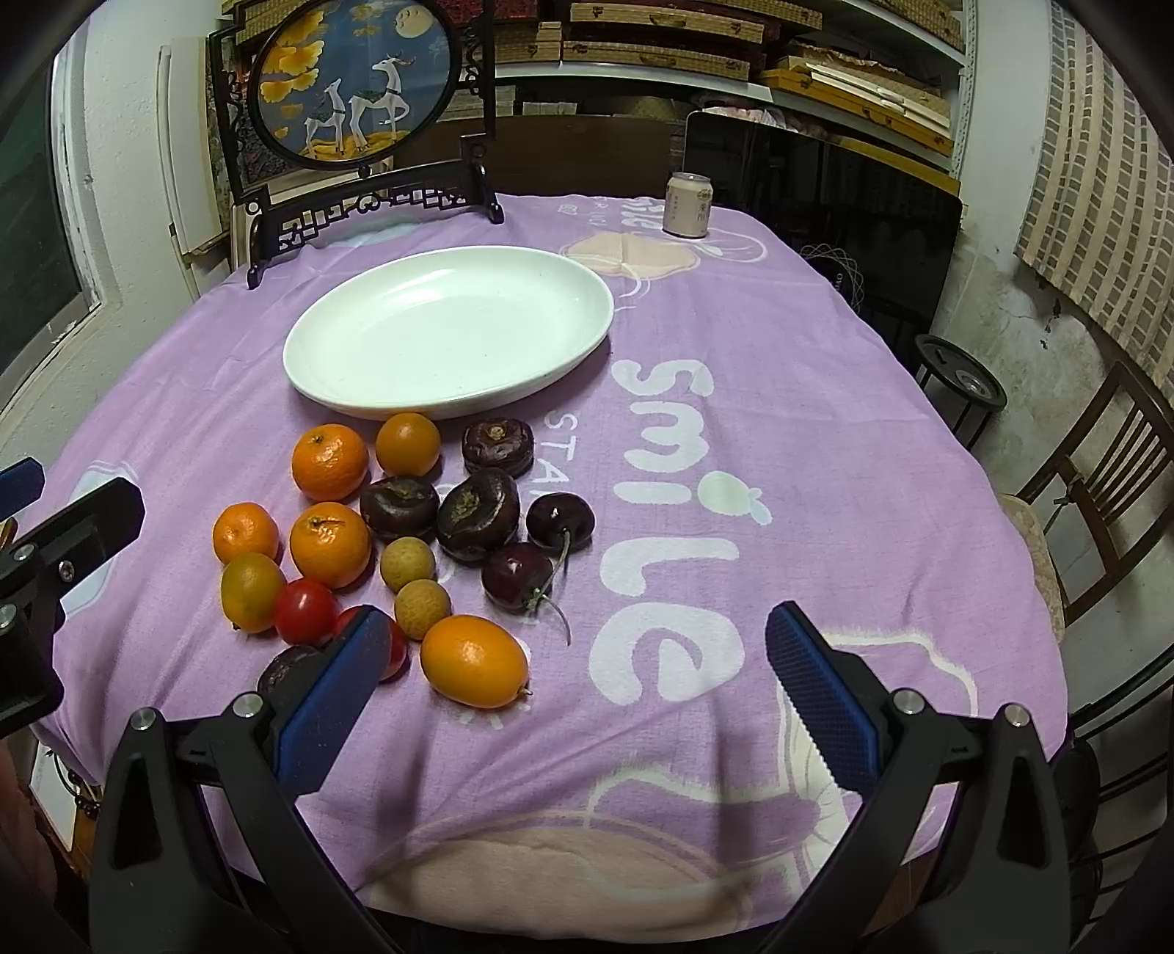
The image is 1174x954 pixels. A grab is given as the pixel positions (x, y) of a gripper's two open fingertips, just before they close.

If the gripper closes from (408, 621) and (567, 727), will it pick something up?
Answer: Yes

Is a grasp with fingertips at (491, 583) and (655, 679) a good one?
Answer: No

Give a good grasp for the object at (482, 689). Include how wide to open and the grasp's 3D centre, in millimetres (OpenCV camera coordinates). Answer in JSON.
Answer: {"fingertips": [[459, 732], [503, 614]], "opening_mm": 54, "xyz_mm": [-39, 76, 164]}

